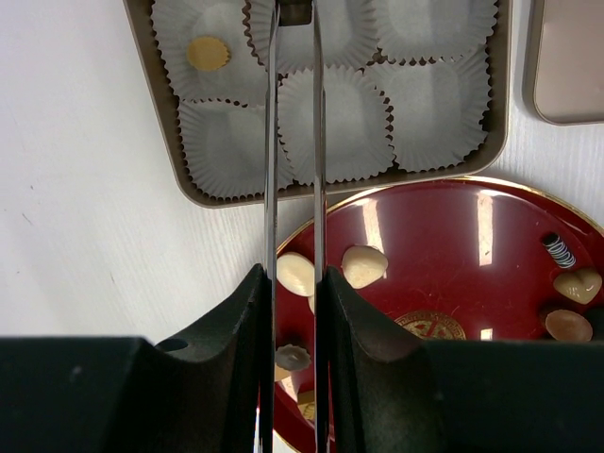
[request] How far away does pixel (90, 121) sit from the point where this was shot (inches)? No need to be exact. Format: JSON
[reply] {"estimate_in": 10}
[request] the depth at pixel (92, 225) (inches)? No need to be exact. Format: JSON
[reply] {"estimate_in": 12}
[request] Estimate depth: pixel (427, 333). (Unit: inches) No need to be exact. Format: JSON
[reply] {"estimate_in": 12}
